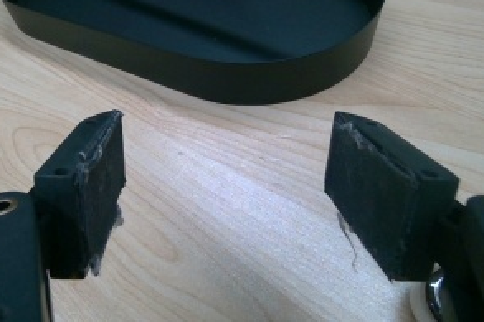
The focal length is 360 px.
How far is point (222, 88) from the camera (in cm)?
18.9
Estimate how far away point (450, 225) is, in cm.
6.9
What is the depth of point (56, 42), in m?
0.249
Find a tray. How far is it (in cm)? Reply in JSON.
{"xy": [227, 10], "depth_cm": 25.4}
